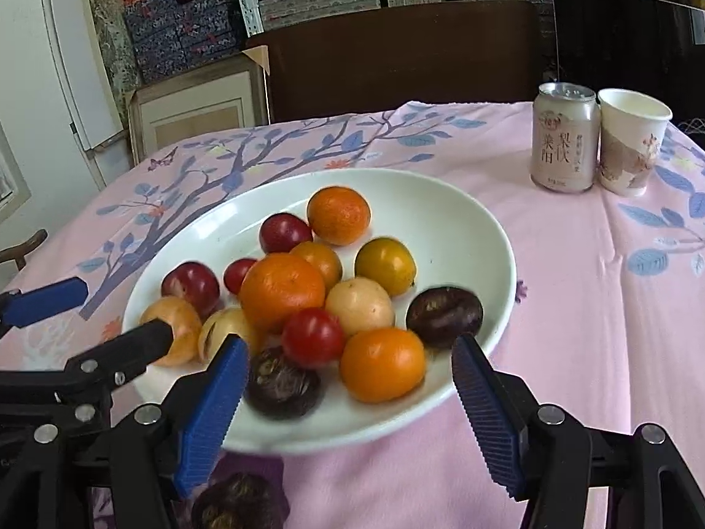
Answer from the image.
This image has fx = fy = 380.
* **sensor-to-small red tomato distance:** 16.7 centimetres
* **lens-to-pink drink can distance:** 27.6 centimetres
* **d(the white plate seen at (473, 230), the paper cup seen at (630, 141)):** 17.1 centimetres
